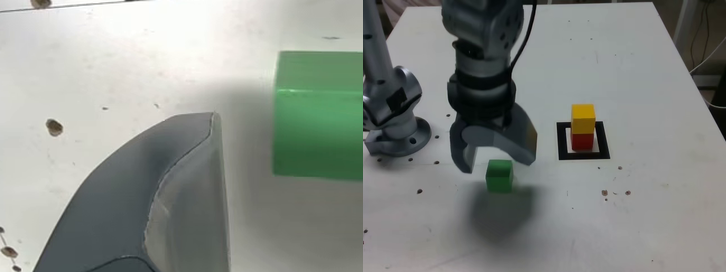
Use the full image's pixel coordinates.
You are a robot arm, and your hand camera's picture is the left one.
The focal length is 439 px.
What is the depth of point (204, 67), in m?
0.199
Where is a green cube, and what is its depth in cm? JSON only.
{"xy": [330, 115], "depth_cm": 15.7}
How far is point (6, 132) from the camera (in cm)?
24.0
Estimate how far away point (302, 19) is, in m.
0.180
